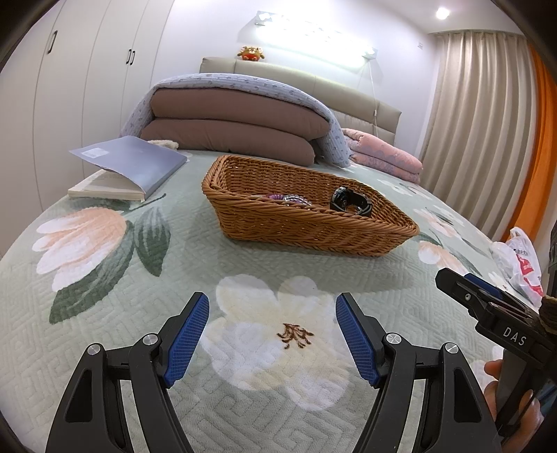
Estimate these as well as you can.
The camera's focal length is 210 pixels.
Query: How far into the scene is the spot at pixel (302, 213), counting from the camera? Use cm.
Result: Depth: 20.3 centimeters.
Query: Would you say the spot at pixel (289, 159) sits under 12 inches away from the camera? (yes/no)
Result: No.
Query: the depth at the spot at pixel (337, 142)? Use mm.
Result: Maybe 755 millimeters.
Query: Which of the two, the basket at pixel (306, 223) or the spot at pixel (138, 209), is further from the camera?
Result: The spot at pixel (138, 209) is deeper.
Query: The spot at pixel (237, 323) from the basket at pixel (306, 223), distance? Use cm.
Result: Around 12.4 centimeters, point to point.
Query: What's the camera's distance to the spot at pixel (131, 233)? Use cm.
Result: Close to 21.4 centimeters.
